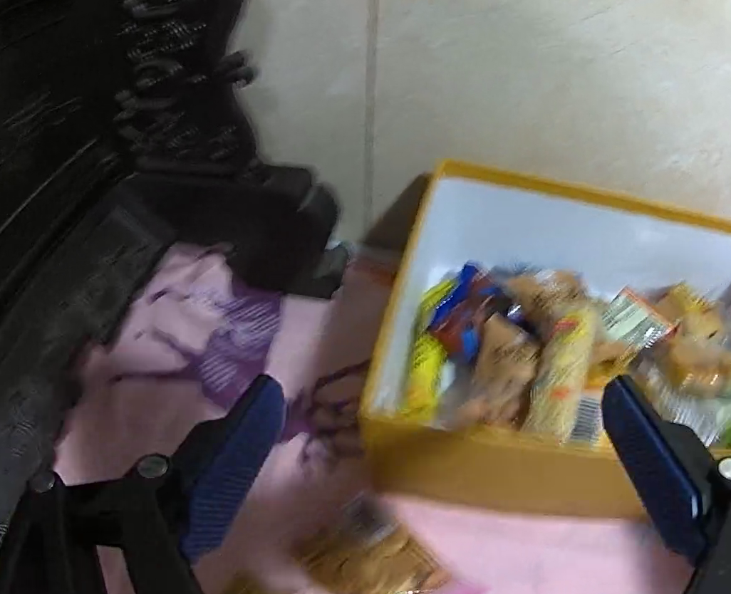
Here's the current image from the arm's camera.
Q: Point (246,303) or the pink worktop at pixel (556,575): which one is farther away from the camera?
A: Point (246,303)
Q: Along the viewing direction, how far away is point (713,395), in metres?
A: 0.231 m
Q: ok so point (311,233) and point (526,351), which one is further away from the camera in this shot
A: Point (311,233)
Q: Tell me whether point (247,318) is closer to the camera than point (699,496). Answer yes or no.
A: No
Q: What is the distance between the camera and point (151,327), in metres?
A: 0.364 m
